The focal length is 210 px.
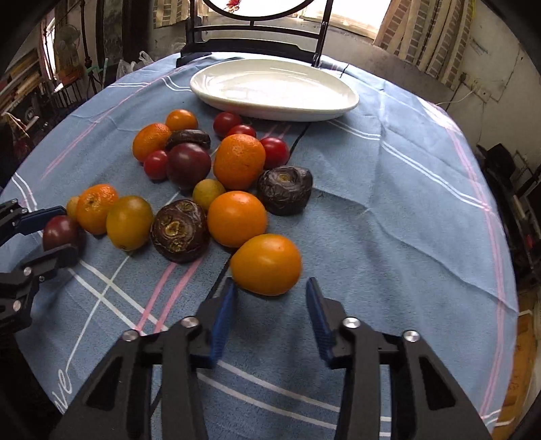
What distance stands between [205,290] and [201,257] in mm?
24

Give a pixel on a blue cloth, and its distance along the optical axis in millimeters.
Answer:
(388, 209), 180 millimeters

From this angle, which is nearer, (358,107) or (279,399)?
(279,399)

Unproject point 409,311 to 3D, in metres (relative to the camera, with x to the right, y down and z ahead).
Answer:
(0.106, 0.062, 0.126)

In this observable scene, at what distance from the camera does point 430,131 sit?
31.4 centimetres

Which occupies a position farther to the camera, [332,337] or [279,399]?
[279,399]

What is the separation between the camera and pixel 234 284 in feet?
0.389

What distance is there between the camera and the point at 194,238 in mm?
123

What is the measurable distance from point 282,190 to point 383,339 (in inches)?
4.54

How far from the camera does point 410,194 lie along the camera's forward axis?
196 mm

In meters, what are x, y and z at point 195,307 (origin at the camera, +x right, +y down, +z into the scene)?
(-0.047, 0.047, 0.115)

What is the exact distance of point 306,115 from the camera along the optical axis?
19.8cm

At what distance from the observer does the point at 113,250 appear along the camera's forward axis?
0.126 m

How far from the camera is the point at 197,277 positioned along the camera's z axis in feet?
0.417

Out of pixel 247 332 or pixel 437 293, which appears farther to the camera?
pixel 437 293

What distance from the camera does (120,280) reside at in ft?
0.380

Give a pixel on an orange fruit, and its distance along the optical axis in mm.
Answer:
(266, 264), 108 mm

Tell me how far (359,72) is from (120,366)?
2.389ft

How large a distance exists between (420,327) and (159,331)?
187 millimetres
